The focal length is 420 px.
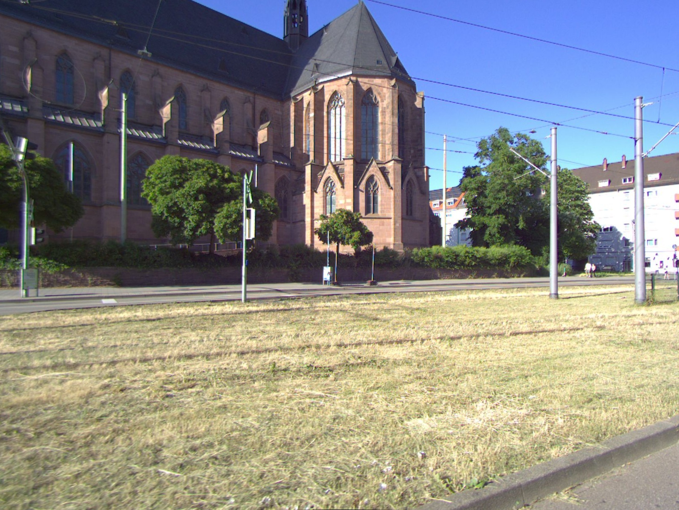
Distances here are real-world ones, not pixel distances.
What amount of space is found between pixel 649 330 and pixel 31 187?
26145 mm

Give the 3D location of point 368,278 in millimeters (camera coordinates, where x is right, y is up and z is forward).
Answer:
(2186, -1657, 30813)

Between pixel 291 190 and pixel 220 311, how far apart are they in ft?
119

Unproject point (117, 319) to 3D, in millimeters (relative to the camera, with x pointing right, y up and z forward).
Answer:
(-5589, -1572, 10632)

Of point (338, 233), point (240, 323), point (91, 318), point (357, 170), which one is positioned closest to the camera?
point (240, 323)

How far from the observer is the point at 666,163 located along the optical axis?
246 feet

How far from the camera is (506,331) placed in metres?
8.38

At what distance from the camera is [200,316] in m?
11.0

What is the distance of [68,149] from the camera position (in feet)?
111

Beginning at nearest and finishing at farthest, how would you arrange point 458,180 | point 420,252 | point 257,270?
point 257,270
point 420,252
point 458,180

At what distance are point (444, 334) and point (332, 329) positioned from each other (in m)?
2.27

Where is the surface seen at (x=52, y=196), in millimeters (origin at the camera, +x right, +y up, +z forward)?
(-15847, 3105, 23398)

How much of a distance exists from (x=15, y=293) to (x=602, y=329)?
23.0m

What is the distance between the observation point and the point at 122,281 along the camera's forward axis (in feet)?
84.7

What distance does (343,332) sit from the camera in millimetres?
8572

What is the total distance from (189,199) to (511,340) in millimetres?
22312

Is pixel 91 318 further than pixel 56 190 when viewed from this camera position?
No

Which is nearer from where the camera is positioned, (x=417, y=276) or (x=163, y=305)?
(x=163, y=305)

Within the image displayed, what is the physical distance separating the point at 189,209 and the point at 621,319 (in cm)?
2315

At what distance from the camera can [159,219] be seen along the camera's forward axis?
2631 centimetres

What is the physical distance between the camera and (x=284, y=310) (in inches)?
487

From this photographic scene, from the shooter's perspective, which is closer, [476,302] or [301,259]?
[476,302]

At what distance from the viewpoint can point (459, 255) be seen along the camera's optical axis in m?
40.1
